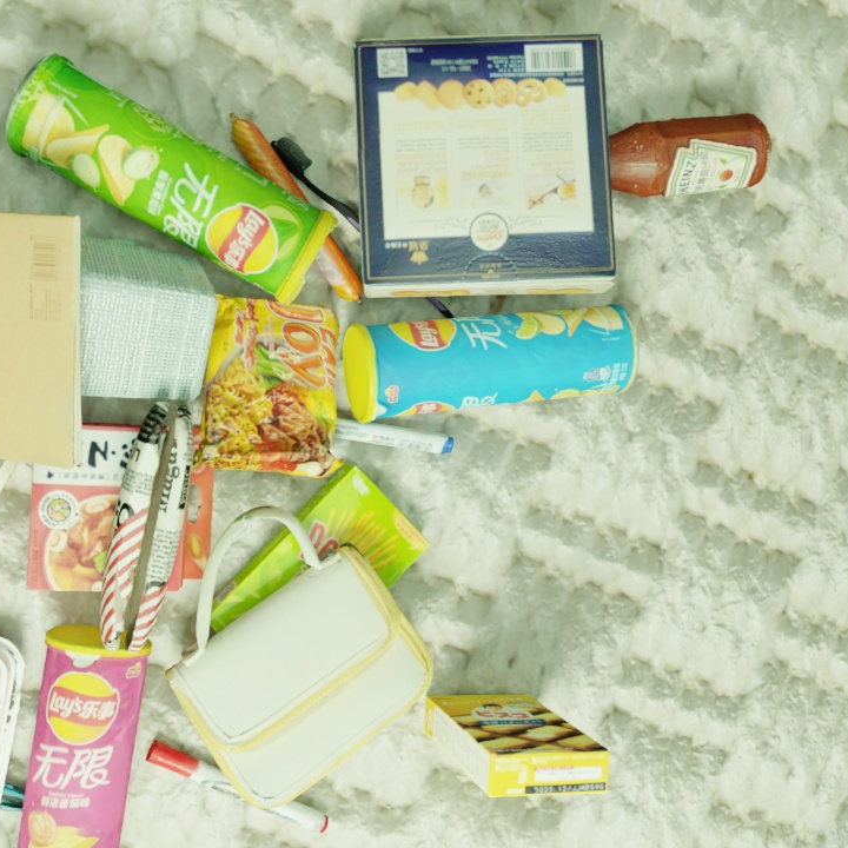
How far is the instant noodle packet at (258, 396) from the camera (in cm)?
76.0
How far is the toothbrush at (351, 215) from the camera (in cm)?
80.2
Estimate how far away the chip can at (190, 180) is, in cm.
72.7
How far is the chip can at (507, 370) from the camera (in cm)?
80.0
